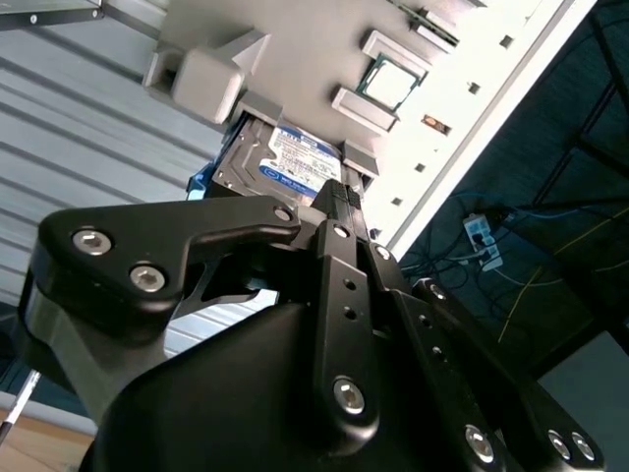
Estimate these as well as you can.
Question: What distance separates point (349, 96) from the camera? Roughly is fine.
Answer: 0.32 meters

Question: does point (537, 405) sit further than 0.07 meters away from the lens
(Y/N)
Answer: Y

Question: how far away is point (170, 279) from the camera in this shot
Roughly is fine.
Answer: 0.07 meters

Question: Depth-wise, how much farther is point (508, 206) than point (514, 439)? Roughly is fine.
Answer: 1.17 meters

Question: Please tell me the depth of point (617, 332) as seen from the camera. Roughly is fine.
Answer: 1.09 meters

